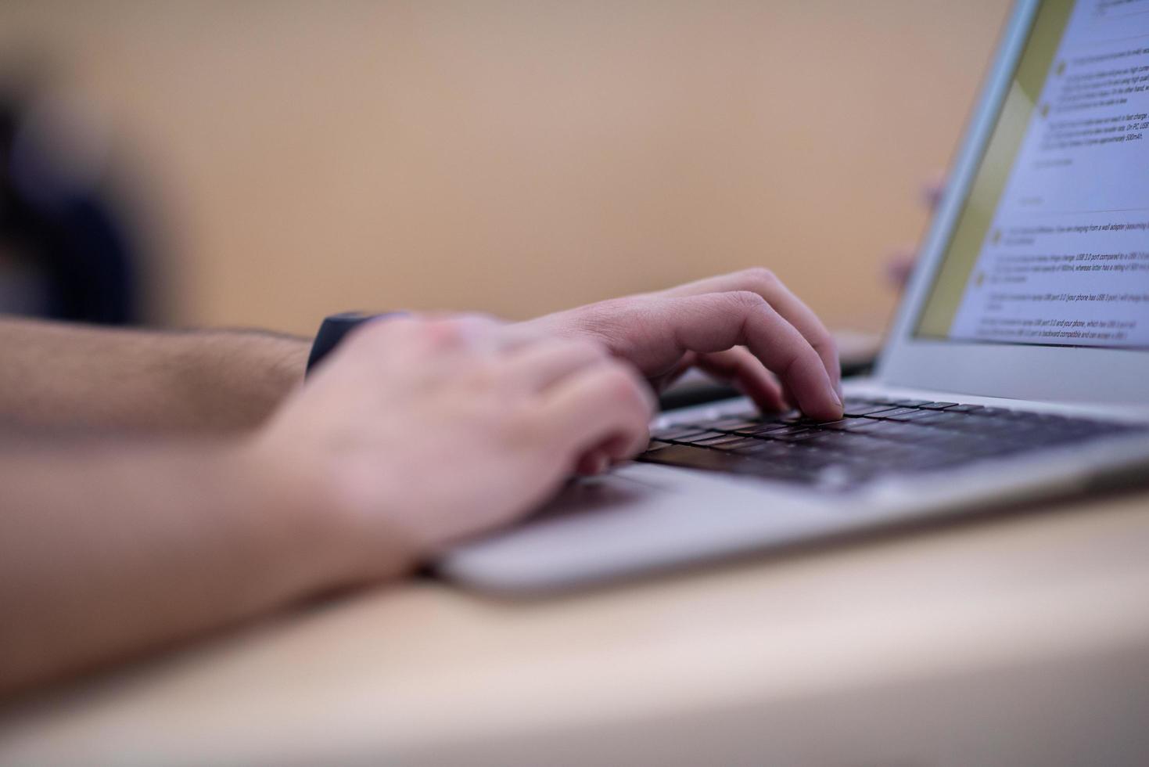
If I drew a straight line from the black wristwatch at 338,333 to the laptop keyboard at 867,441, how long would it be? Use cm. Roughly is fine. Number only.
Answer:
22
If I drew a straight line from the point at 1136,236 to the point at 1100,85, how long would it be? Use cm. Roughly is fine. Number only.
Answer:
9
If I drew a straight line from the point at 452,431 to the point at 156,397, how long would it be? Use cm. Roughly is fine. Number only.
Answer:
26
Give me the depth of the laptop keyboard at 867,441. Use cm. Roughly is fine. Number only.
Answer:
44
